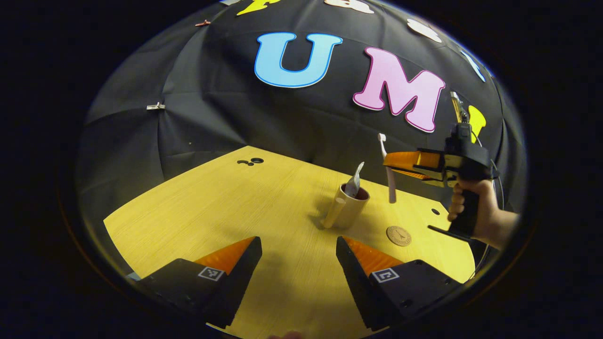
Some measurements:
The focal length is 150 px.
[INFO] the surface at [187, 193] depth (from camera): 0.31 metres
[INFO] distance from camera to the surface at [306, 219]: 0.34 metres
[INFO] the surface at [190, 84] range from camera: 0.44 metres
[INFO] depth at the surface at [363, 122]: 0.48 metres
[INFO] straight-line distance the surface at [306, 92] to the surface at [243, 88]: 0.27 metres
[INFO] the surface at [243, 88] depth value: 0.50 metres
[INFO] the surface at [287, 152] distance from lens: 0.65 metres
